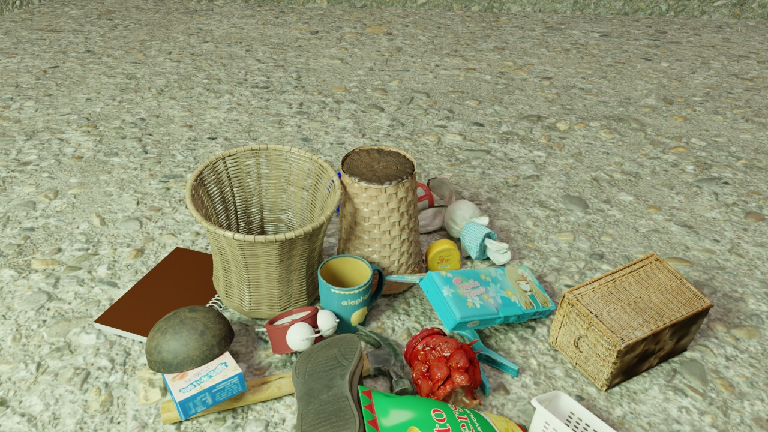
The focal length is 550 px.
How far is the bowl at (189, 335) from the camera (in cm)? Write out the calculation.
Edge pixels: (146, 339), (233, 339)
Actual size ~ 12.2 cm
Apparent size = 233 - 146 = 87 px
Depth = focal length * actual size / apparent size = 550 * 12.2 / 87 = 77.1 cm
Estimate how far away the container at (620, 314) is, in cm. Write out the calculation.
Edge pixels: (561, 353), (694, 286)
Actual size ~ 21.7 cm
Apparent size = sqrt((694 - 561)**2 + (353 - 286)**2) = 149 px
Depth = focal length * actual size / apparent size = 550 * 21.7 / 149 = 80.1 cm
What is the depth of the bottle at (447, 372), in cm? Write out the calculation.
Edge pixels: (438, 327), (438, 400)
Actual size ~ 9.9 cm
Apparent size = 400 - 327 = 73 px
Depth = focal length * actual size / apparent size = 550 * 9.9 / 73 = 74.6 cm
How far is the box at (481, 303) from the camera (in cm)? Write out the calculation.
Edge pixels: (386, 280), (530, 270)
Actual size ~ 22.7 cm
Apparent size = sqrt((530 - 386)**2 + (280 - 270)**2) = 144 px
Depth = focal length * actual size / apparent size = 550 * 22.7 / 144 = 86.7 cm
